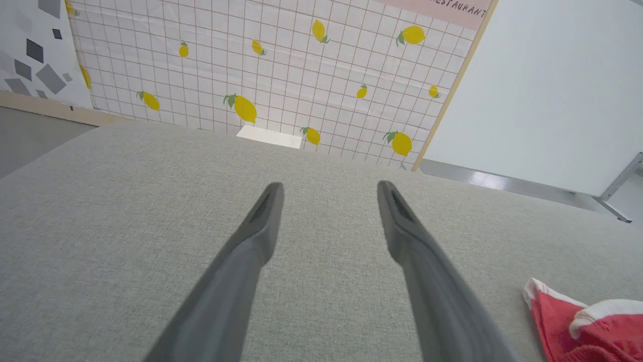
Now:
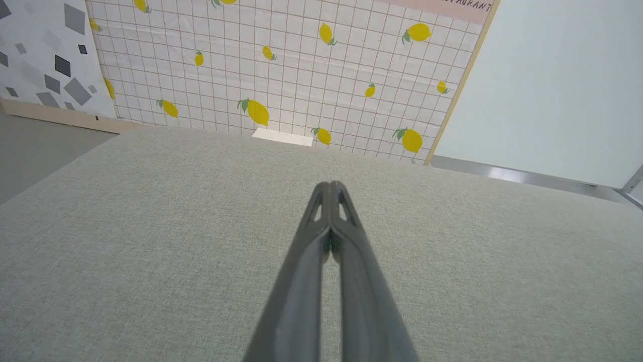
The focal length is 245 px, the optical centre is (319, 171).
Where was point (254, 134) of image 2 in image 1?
[240, 133]
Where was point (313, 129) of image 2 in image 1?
[302, 129]
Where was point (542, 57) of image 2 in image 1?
[531, 65]
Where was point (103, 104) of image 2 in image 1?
[79, 93]
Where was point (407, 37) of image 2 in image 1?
[401, 39]
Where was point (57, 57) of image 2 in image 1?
[29, 41]
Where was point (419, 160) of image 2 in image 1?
[408, 163]
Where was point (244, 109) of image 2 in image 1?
[230, 105]
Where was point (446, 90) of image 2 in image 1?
[437, 95]
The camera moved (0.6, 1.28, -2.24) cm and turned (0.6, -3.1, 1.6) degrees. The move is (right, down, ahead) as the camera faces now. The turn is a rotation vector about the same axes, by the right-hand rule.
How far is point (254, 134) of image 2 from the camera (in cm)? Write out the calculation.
In image 1: (240, 133)
Lens distortion: small
Corrected for the turn = (240, 133) rotated by (-0.6, 3.1, -1.6) degrees = (254, 138)
Parallax in y = 138 − 134 = 4 px, too small to triangulate
Depth ≈ 92.5 cm
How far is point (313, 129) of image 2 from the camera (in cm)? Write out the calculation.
In image 1: (302, 129)
Lens distortion: small
Corrected for the turn = (302, 129) rotated by (-0.6, 3.1, -1.6) degrees = (314, 132)
Parallax in y = 132 − 129 = 3 px, too small to triangulate
Depth ≈ 94.0 cm
